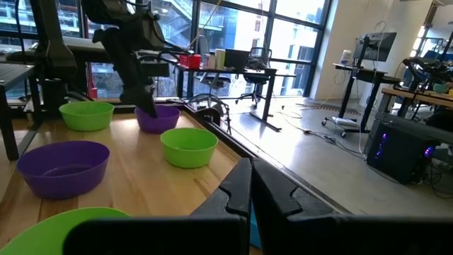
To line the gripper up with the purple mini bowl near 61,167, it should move 30.1 cm left and 14.4 cm down.
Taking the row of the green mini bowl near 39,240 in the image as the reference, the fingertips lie above it.
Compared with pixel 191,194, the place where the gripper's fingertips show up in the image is higher.
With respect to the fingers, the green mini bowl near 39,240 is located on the left.
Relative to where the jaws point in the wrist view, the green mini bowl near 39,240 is 12.8 cm down.
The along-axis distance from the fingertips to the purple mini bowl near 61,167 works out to 24.4 cm.
